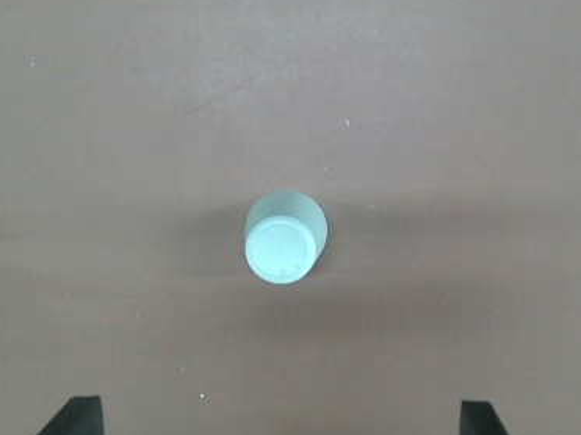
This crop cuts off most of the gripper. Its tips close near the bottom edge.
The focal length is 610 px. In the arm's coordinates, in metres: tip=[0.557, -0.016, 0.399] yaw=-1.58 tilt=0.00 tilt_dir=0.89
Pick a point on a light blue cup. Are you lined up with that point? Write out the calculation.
Light blue cup: pixel (287, 224)
Spot straight below the gripper: (312, 219)
Gap right in the image ≈ -0.019 m
Gap up in the image ≈ 0.001 m
Image right, in the arm's axes = (cos(yaw), sin(yaw)) = (cos(-1.58), sin(-1.58)) = (-0.009, -1.000)
Image up, in the arm's axes = (-sin(yaw), cos(yaw)) = (1.000, -0.009)
Move = gap right × image right + gap up × image up = -0.019 × (-0.009, -1.000) + 0.001 × (1.000, -0.009) = (0.001, 0.019) m
New position = tip + move = (0.557, -0.016) + (0.001, 0.019) = (0.558, 0.003) m
Length of the move = √(0.001² + 0.019²) = 0.019 m
Lined up (within 0.02 m)? 0.019 < 0.02, so yes
